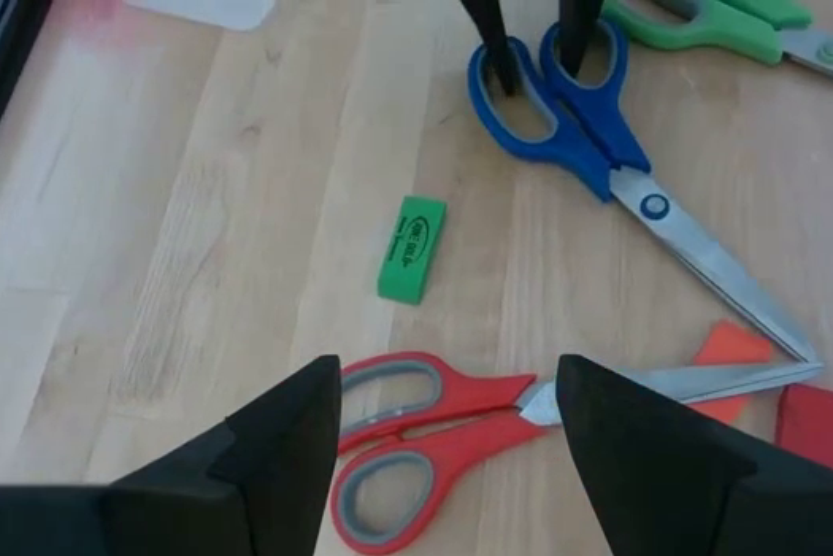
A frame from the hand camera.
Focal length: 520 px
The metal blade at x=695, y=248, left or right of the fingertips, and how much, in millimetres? Close to 103 millimetres right.
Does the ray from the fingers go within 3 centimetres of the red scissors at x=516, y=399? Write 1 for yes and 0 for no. 0
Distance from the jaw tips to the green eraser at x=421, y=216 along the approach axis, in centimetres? 13.4 centimetres in the pointing direction.
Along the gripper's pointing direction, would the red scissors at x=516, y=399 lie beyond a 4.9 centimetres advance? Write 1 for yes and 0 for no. 1
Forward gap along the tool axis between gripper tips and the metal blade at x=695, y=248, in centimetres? 9.8 centimetres more.
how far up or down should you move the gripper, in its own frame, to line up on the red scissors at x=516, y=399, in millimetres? The gripper should go 52 millimetres down.
